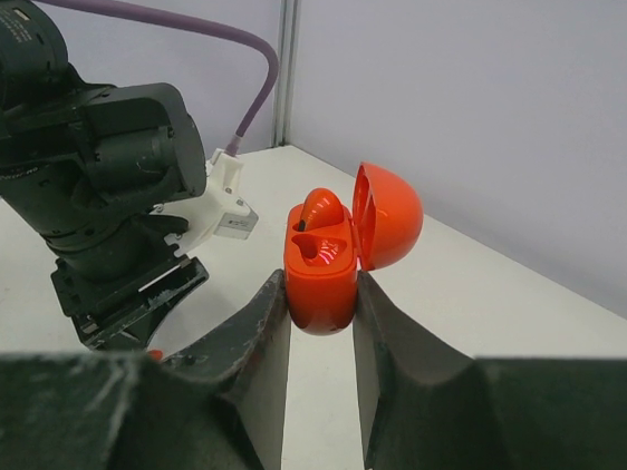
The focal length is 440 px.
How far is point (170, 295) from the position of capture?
33.5 centimetres

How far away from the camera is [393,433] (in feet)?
0.21

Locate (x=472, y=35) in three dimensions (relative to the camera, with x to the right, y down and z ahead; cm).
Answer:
(23.5, -29.6, 62.5)

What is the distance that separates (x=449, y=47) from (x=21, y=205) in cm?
61.5

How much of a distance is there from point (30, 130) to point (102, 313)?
13.9 cm

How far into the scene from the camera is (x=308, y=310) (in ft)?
0.39

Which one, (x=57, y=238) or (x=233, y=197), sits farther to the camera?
(x=233, y=197)

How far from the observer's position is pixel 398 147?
77.5cm

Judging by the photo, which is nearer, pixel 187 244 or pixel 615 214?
pixel 187 244

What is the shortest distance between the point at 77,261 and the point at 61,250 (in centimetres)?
1.2

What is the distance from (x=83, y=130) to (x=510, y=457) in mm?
255

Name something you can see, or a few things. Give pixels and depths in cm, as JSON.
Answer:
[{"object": "red case", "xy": [322, 258], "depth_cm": 11.9}, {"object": "seated bud", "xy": [320, 209], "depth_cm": 13.4}]

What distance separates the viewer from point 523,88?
0.59 m

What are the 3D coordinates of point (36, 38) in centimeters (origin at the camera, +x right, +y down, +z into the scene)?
(-15.1, -10.8, 23.8)

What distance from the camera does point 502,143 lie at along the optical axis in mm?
635

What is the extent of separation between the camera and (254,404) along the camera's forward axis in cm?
7.0

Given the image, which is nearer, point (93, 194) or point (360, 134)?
point (93, 194)

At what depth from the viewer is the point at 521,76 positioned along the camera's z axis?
58.8 cm
